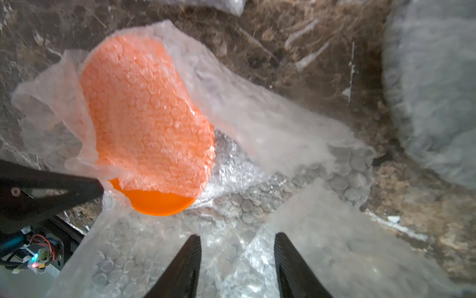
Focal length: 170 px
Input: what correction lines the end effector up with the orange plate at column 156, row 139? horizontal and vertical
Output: Left by 3 inches / up by 1 inch
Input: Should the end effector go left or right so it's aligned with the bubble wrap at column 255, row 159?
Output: Right
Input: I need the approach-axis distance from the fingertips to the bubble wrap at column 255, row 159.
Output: 2 inches
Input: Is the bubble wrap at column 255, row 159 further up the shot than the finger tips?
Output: Yes
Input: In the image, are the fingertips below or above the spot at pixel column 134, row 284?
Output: Above
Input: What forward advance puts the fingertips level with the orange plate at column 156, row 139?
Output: 3 inches
